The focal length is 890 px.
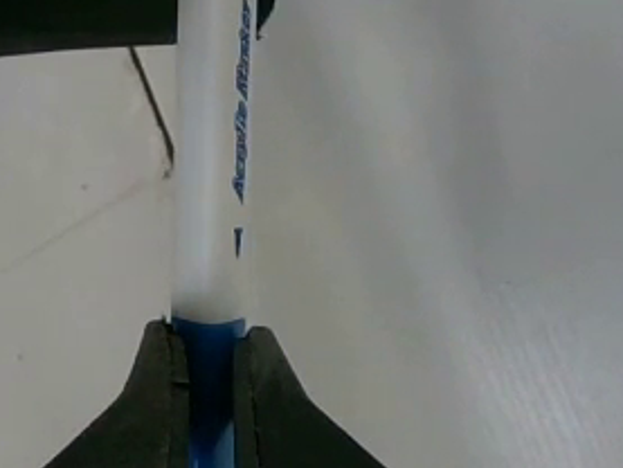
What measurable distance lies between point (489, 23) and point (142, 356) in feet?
0.828

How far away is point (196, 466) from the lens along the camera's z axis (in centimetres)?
14.1

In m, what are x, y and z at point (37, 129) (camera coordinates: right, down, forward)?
(-0.148, -0.057, 0.466)

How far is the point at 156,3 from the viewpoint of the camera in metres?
0.168

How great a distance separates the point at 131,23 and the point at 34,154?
32.5 centimetres

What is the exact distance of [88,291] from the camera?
45.9cm

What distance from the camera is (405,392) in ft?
1.233

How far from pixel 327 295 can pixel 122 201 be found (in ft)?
0.399

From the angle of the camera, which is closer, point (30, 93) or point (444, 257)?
point (444, 257)

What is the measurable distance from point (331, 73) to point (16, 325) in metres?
0.242

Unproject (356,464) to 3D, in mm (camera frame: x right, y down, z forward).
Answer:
(4, 23, 89)

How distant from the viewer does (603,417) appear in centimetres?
33.6

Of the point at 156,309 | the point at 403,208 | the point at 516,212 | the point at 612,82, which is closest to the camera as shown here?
the point at 612,82

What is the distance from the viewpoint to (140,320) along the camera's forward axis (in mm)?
443

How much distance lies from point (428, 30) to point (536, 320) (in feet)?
0.392

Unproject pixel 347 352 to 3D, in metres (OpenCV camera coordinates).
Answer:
(0.015, 0.051, 0.388)

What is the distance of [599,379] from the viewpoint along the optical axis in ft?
1.099

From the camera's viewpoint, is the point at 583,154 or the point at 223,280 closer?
the point at 223,280

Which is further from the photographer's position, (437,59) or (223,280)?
(437,59)

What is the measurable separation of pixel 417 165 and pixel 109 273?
0.178 meters

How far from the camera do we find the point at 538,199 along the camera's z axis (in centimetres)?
33.8

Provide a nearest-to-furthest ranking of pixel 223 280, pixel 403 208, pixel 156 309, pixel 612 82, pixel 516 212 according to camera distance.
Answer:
pixel 223 280 → pixel 612 82 → pixel 516 212 → pixel 403 208 → pixel 156 309

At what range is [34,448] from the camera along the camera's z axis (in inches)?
19.52
